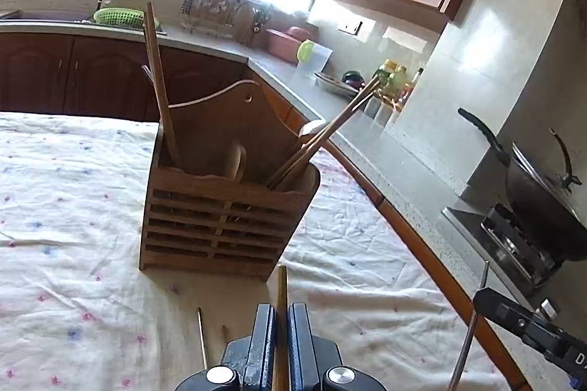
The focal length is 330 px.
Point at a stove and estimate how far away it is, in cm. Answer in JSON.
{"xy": [494, 234], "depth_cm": 62.0}
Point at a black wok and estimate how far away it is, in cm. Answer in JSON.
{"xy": [538, 199], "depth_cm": 49.3}
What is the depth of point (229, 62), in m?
1.194
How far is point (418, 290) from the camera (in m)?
0.455
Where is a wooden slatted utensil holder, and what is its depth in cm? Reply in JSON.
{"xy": [206, 220], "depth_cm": 28.3}
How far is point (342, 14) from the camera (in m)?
1.536
